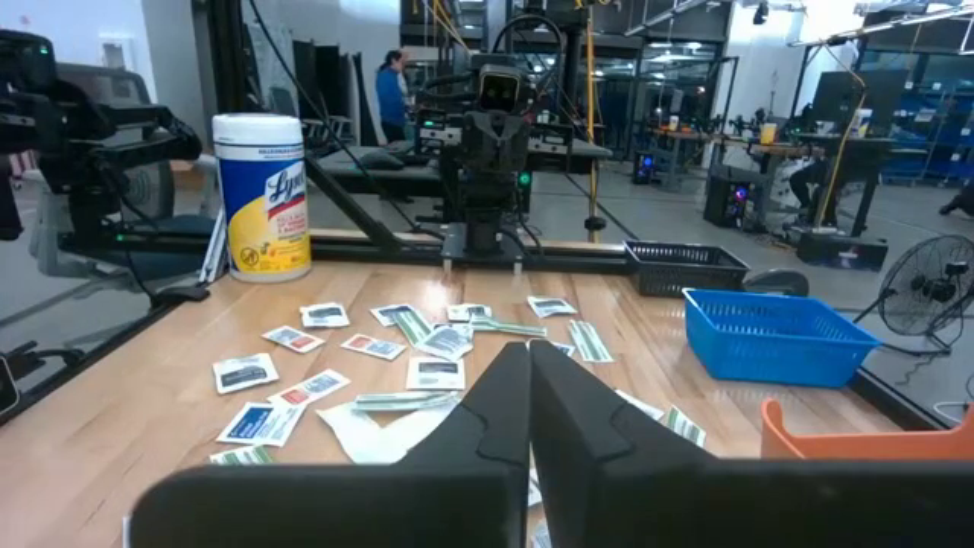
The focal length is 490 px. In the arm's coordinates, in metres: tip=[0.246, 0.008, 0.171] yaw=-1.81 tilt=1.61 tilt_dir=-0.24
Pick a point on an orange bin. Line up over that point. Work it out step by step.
Orange bin: pixel (898, 446)
Going straight down, the gripper lands: below the picture
Gap right in the picture ≈ 0.277 m
Gap up in the picture ≈ 0.176 m
Picture right, in the arm's axes = (cos(yaw), sin(yaw)) = (cos(-1.81), sin(-1.81)) = (-0.237, -0.972)
Picture up, in the arm's axes = (-sin(yaw), cos(yaw)) = (0.972, -0.237)
Move = gap right · picture right + gap up · picture up = 0.277 · (-0.237, -0.972) + 0.176 · (0.972, -0.237) = (0.105, -0.311) m
New position = tip + move = (0.246, 0.008) + (0.105, -0.311) = (0.351, -0.303) m
Distance to move = √(0.105² + (-0.311)²) = 0.328 m
Lined up to begin with (within 0.02 m)? 0.328 ≥ 0.02, so no
